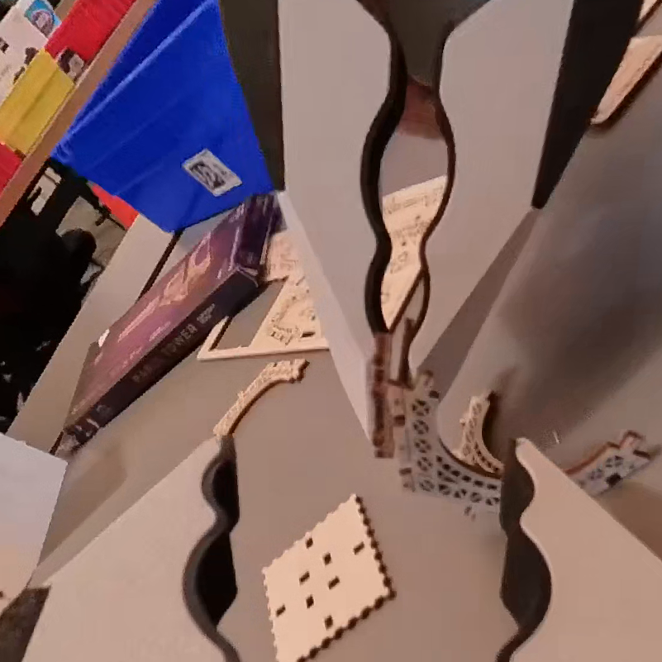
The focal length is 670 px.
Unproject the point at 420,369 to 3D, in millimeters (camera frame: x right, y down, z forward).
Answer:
(22, 12, 165)

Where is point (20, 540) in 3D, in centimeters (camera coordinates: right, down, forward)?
(-18.3, 12.7, 38.4)

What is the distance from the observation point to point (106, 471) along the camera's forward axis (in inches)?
15.94

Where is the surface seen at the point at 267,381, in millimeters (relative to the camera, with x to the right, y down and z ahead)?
(-30, 29, 321)

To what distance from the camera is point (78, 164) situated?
0.585m

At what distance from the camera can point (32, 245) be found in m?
1.942

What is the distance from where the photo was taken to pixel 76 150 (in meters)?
0.566

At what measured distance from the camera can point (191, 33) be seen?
0.400 metres

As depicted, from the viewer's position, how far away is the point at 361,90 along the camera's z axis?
16.7cm

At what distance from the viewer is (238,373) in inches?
14.10

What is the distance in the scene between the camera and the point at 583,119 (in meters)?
0.157

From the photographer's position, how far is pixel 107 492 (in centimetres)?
38.1
